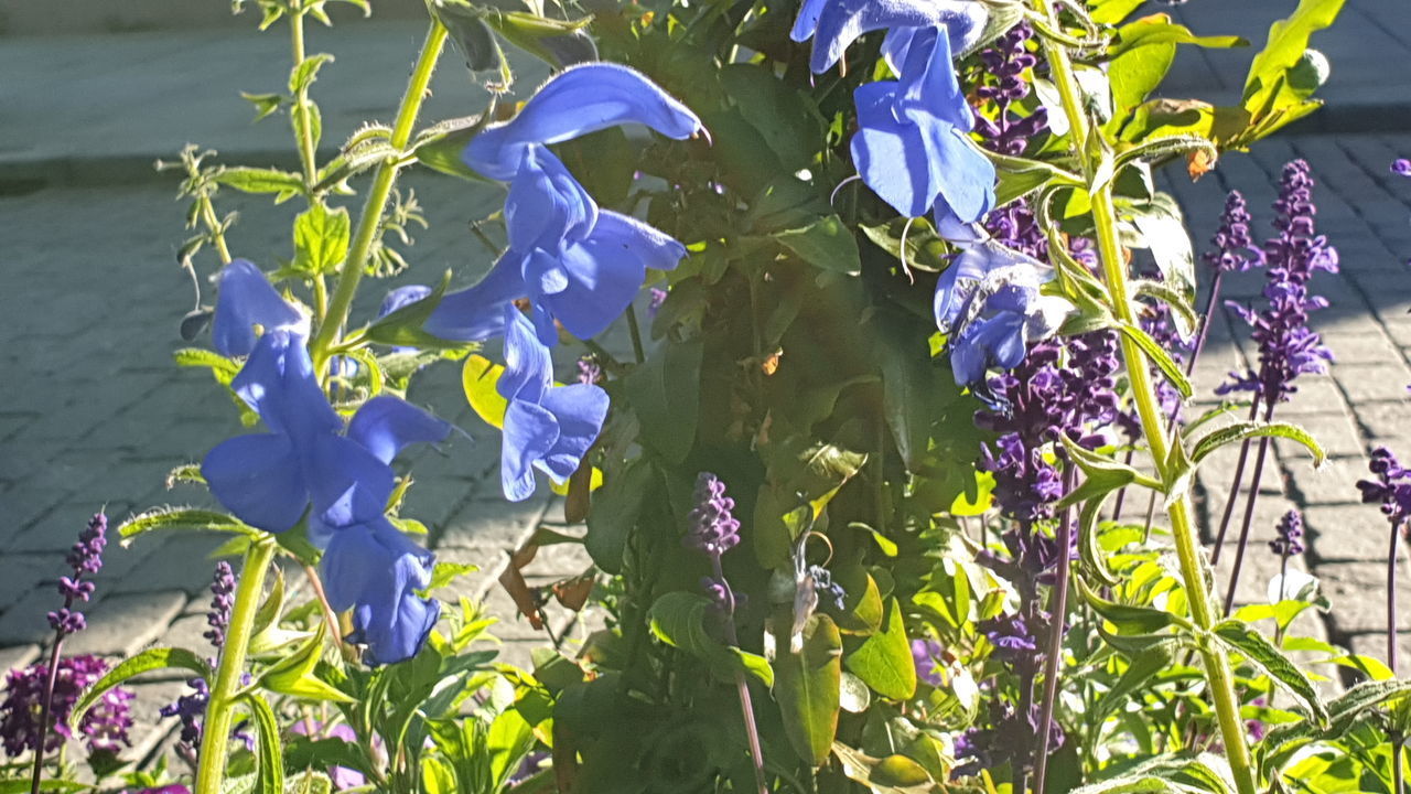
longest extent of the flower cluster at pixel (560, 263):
8 cm
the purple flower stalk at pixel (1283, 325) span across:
3 cm
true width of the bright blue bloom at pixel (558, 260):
3 cm
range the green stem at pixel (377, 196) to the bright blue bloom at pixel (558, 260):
3 cm
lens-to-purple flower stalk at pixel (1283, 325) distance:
63 cm
